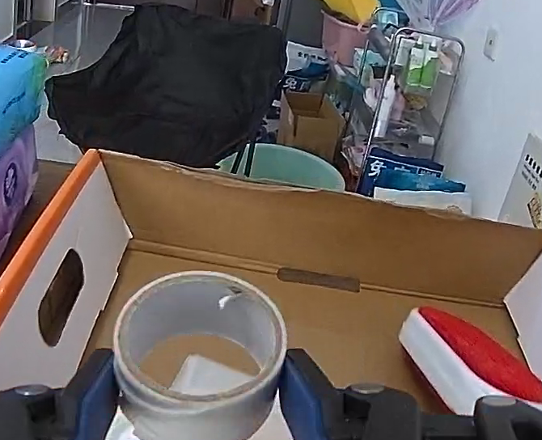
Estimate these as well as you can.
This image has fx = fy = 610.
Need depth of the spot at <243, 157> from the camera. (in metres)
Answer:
1.618 metres.
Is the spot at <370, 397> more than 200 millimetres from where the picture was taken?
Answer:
No.
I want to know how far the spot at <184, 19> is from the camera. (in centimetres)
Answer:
158.8 centimetres.
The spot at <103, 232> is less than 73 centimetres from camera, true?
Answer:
Yes.
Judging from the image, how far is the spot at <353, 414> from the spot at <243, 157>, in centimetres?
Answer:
152.8 centimetres.
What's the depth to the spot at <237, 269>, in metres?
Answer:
0.407 metres.
